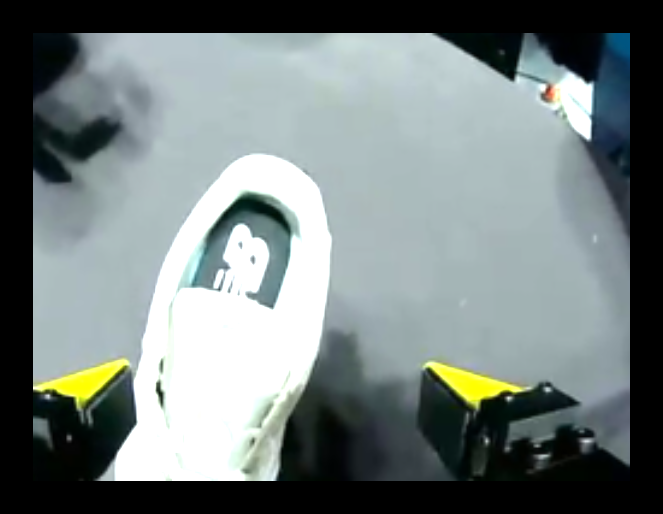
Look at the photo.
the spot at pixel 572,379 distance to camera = 33 centimeters.
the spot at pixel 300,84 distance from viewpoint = 34 centimeters.
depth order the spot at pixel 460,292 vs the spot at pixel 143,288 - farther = The spot at pixel 460,292.
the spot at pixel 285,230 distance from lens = 23 centimeters.
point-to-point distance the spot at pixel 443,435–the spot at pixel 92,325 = 27 centimeters.
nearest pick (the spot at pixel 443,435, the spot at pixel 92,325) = The spot at pixel 443,435.
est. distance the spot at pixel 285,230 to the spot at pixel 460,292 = 17 centimeters.
